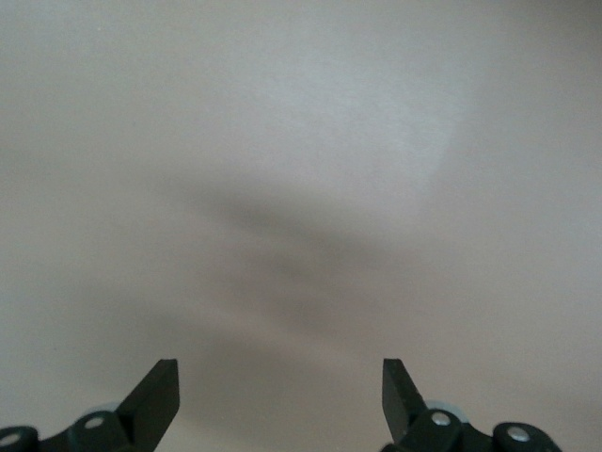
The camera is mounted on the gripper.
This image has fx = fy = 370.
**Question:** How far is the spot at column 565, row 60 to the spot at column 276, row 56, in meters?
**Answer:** Around 0.29 meters.

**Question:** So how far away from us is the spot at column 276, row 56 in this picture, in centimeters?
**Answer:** Roughly 37 centimeters.

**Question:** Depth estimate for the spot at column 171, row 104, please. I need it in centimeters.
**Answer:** Roughly 39 centimeters from the viewpoint.

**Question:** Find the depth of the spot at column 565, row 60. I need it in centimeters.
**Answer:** That's 36 centimeters.

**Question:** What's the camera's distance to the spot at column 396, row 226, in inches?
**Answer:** The spot at column 396, row 226 sits about 16 inches away.

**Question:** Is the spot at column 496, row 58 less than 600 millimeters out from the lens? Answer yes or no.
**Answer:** yes

